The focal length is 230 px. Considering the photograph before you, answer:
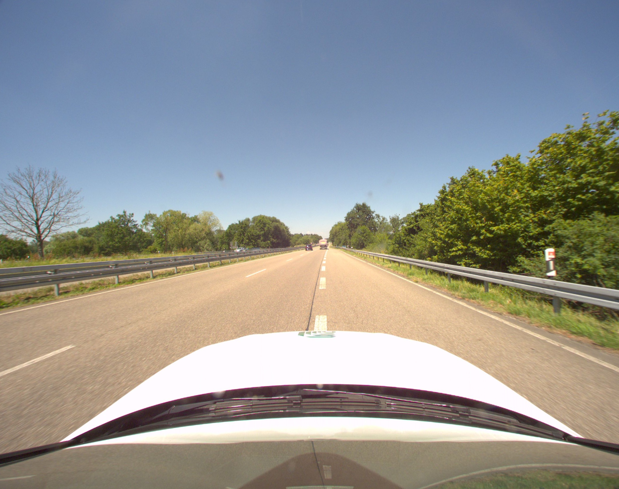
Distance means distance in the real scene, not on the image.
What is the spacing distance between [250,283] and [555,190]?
11.7m

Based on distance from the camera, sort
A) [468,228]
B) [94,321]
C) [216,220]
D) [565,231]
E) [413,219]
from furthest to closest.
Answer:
[216,220]
[413,219]
[468,228]
[565,231]
[94,321]

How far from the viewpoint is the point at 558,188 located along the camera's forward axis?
7777 mm

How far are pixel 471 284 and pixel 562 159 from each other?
4.94 m

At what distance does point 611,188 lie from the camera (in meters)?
6.01

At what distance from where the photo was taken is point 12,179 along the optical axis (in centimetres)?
2176

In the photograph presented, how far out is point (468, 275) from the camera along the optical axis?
24.1 ft

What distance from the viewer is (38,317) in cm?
514

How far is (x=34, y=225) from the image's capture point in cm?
2216

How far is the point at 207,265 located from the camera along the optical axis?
18817 millimetres

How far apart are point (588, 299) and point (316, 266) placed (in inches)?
541

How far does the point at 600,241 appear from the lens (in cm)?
568

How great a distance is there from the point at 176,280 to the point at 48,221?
932 inches

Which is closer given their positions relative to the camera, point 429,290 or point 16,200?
point 429,290

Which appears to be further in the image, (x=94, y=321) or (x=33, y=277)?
(x=33, y=277)

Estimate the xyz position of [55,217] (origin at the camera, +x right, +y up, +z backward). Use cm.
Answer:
(-2578, 254, -2307)

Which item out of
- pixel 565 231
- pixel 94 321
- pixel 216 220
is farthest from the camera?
pixel 216 220

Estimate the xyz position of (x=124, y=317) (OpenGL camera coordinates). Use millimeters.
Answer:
(-4158, -1611, -5080)

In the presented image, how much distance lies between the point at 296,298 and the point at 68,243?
331ft

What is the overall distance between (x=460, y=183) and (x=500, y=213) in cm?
266

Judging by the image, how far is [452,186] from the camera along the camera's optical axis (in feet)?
33.8

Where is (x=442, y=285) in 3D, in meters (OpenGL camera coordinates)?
(4.39, -1.44, -7.90)
